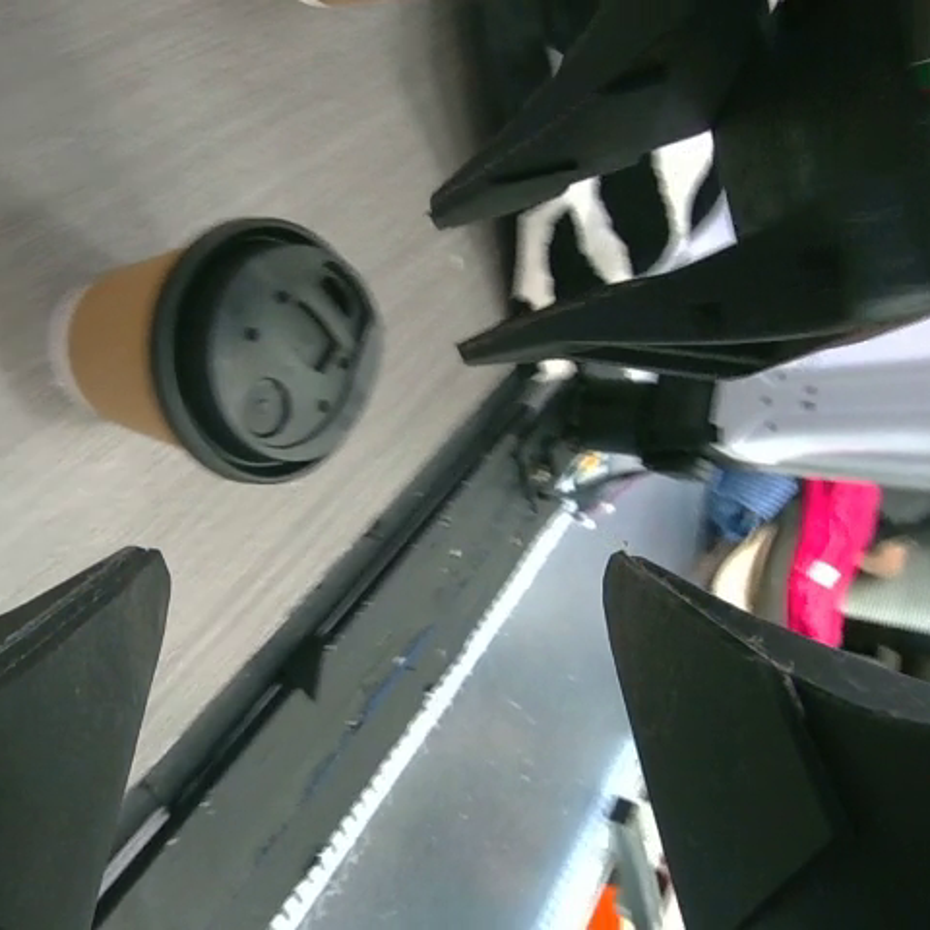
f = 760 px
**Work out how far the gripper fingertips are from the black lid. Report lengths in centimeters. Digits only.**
11.6

